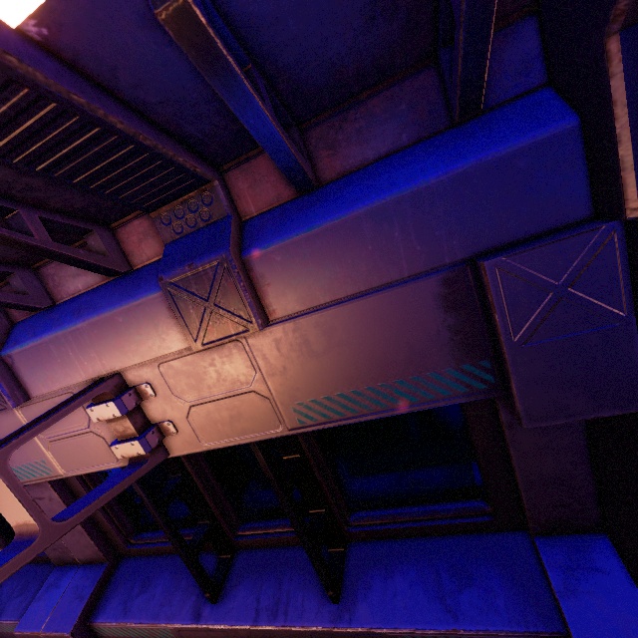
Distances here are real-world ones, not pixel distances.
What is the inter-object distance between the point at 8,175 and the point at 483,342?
78.4 inches

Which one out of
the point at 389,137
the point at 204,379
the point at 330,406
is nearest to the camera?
the point at 389,137

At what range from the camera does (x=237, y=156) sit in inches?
57.1

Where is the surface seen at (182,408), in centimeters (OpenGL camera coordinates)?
(-80, -53, -189)

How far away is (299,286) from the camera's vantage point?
1457 mm

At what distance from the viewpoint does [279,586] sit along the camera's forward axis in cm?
270

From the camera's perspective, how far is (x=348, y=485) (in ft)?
9.08

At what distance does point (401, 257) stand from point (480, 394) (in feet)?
2.43

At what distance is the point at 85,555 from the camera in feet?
11.5

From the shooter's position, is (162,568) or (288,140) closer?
(288,140)

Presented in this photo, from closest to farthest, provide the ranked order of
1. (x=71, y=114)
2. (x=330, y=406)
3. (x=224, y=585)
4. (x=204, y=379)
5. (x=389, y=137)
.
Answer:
(x=71, y=114) → (x=389, y=137) → (x=330, y=406) → (x=204, y=379) → (x=224, y=585)

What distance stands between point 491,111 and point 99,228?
6.23 feet

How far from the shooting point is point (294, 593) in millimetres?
2613

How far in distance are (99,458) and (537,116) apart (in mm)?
3043

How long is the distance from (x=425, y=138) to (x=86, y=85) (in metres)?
1.17

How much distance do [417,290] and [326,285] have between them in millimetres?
393

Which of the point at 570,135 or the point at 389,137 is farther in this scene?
the point at 389,137

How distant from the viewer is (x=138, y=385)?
6.19 ft

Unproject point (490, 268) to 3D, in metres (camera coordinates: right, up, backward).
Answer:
(0.62, 0.18, -1.15)

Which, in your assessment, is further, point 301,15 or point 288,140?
point 288,140

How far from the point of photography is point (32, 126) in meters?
0.91

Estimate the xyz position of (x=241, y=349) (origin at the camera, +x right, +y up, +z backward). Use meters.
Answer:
(-0.40, -0.16, -1.66)

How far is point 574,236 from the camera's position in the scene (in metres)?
1.07
